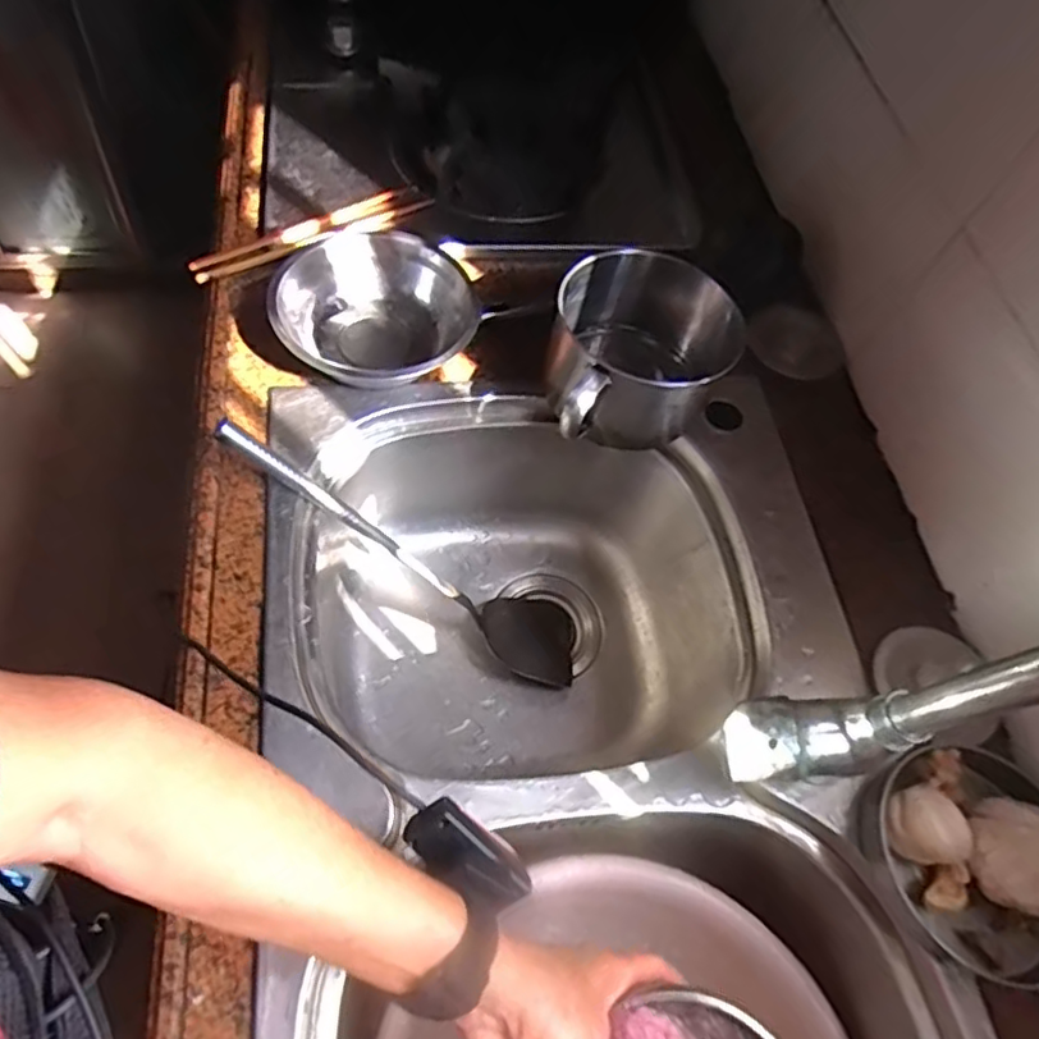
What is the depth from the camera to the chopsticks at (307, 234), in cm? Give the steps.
Opposite edges: (193, 280), (429, 196)
Real size parallel to the image plane ≈ 22.6 cm
Size in pixels = √((429 − 193)² + (280 − 196)²) = 251 px
Focal length ≈ 750 px
Depth = focal length × real size ÷ size in pixels = 750 × 22.6 ÷ 251 = 67.5 cm
